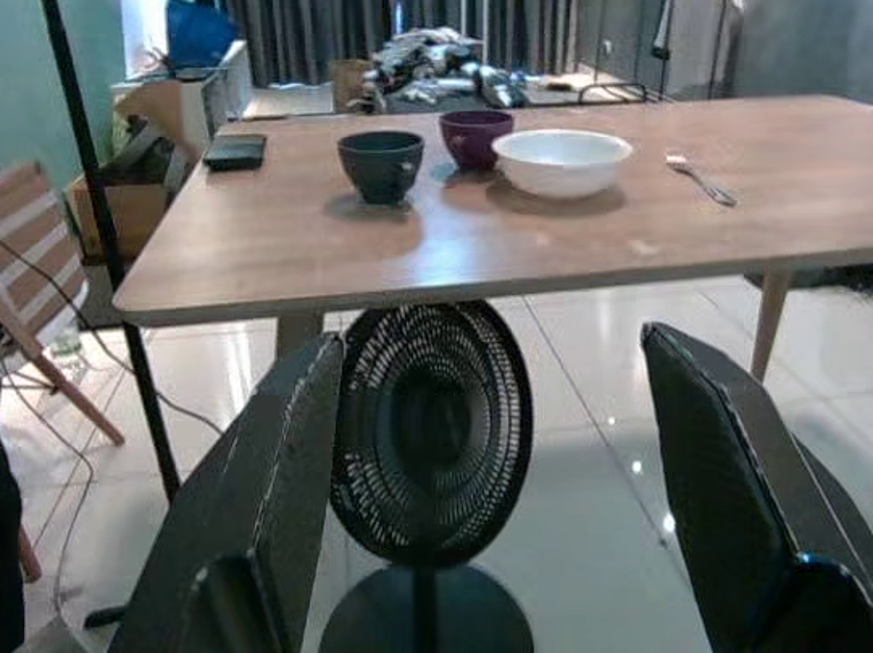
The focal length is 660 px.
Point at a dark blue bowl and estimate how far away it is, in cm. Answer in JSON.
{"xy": [381, 166], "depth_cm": 69.4}
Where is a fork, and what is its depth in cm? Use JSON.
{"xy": [701, 176], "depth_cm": 81.8}
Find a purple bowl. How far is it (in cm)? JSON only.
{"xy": [476, 137], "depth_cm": 82.0}
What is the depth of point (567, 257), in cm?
60.3
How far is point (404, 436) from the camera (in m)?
0.80
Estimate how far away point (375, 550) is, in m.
0.75
